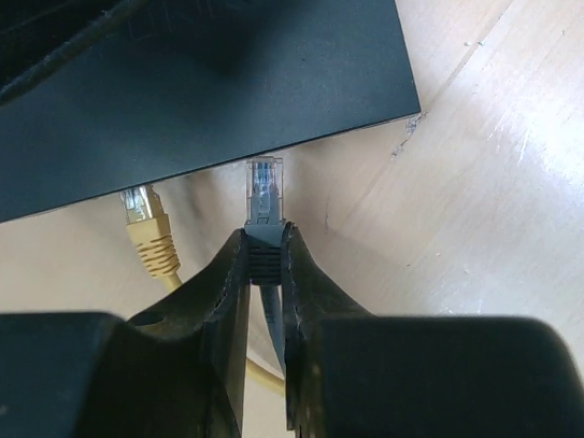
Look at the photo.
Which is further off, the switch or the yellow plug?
That would be the yellow plug.
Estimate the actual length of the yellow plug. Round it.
4 cm or so.
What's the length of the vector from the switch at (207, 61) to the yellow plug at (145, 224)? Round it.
It comes to 6 cm.
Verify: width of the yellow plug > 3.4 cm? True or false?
false
